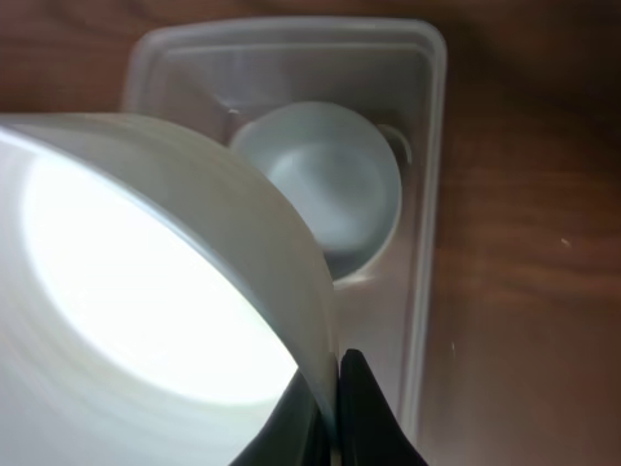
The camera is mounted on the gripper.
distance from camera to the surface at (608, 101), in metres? 0.260
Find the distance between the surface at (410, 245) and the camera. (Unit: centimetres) 28.4
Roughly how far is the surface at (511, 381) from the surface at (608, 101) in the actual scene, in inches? 7.5
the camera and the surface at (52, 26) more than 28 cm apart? yes
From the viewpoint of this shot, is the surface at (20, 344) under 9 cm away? no
